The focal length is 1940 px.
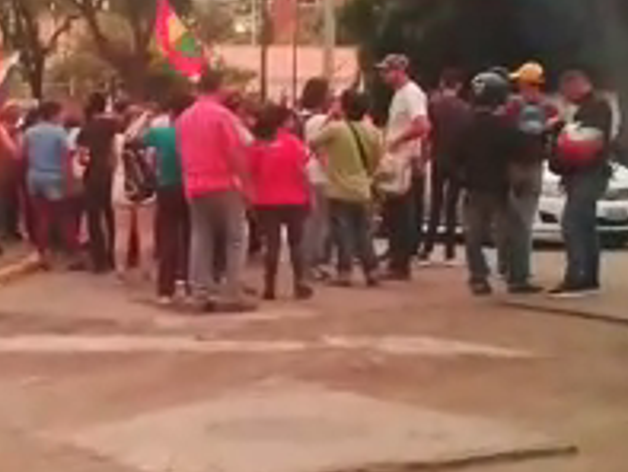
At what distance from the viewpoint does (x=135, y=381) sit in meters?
9.57

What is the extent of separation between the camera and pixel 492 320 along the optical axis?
12.1m

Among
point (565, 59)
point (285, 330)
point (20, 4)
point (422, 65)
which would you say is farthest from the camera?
point (20, 4)

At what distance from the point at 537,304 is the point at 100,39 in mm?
37561

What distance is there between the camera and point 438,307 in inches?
502

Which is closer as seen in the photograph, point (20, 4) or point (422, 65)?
point (422, 65)

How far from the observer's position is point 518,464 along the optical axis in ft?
24.7

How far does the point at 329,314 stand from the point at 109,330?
1.55 meters

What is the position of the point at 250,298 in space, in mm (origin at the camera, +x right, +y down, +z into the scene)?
(-441, 429, 13384)

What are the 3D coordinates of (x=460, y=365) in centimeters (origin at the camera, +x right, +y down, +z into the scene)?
(76, 67, 1018)

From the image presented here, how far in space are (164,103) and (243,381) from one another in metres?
5.76

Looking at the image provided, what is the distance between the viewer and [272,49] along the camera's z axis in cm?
4239

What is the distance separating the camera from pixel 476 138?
13208 mm

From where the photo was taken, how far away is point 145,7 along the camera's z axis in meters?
46.8

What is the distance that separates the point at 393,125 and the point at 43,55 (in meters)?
38.2

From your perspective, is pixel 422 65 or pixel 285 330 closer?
pixel 285 330

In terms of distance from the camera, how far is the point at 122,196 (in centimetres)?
1647

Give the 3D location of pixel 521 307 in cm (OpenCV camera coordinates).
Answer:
(133, 46, 1271)

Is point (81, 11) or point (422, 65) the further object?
point (81, 11)

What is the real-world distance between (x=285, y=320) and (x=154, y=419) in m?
3.83

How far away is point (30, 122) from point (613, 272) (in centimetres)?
493

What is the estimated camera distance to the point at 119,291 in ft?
46.1

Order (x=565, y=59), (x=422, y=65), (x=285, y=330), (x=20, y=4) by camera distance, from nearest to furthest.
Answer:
(x=285, y=330)
(x=565, y=59)
(x=422, y=65)
(x=20, y=4)
